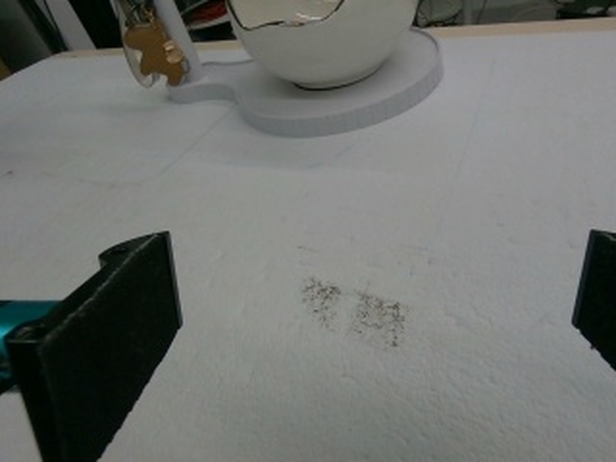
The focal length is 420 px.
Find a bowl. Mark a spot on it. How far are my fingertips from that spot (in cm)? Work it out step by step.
Where the fingertips would meet: pixel (363, 262), depth ≈ 11.2 cm
Bowl: pixel (320, 43), depth ≈ 26.4 cm
Forward = object depth - fingertip depth = 26.4 - 11.2 = 15.2 cm
Right of the fingertips ≈ -1.5 cm
Down from the fingertips ≈ -12.8 cm
Total distance = √(forward² + right² + down²) = √(15.2² + (-1.5)² + (-12.8)²) = 19.9 cm
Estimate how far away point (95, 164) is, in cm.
33.6
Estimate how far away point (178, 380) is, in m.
0.17
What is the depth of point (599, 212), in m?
0.19
